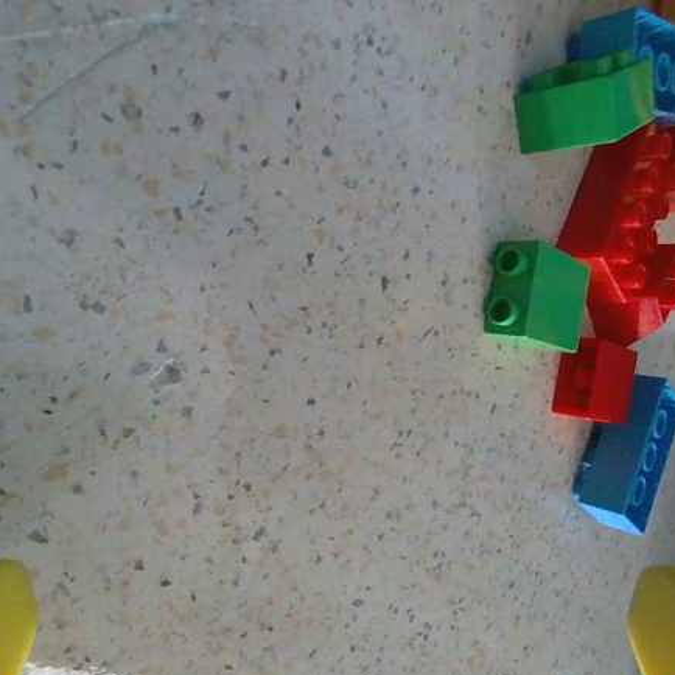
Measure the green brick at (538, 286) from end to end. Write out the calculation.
Actual size ≈ 3.3 cm
Opposite edges: (528, 342), (547, 242)
Size in pixels = √((547 − 528)² + (342 − 242)²) = 102 px
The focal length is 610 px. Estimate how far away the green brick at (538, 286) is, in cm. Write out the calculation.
Distance = focal length × actual size / size in pixels = 610 × 3.3 / 102 = 19.7 cm
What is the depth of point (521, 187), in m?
0.207
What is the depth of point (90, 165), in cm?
11.0
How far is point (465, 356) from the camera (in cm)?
19.8
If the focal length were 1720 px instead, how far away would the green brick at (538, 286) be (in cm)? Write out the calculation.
Distance = focal length × actual size / size in pixels = 1720 × 3.3 / 102 = 55.6 cm
